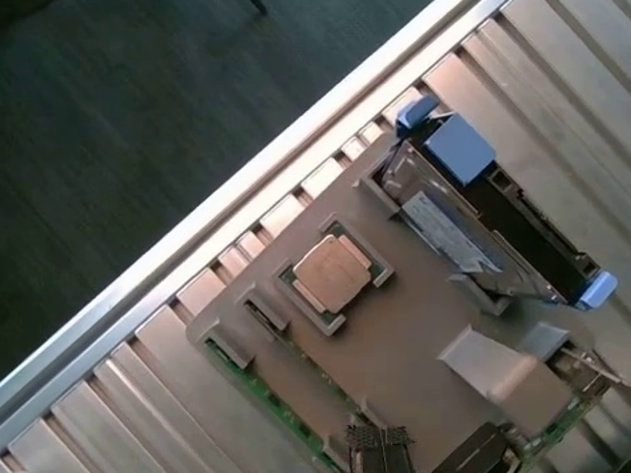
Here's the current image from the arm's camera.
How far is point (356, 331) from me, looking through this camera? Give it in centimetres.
About 36.9 centimetres
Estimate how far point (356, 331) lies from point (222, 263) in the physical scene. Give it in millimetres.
About 110 millimetres
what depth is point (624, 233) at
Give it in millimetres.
About 376 millimetres
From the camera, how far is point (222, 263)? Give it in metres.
About 0.390 metres
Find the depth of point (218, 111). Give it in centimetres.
About 125.4 centimetres
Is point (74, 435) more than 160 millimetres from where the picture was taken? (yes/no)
Yes
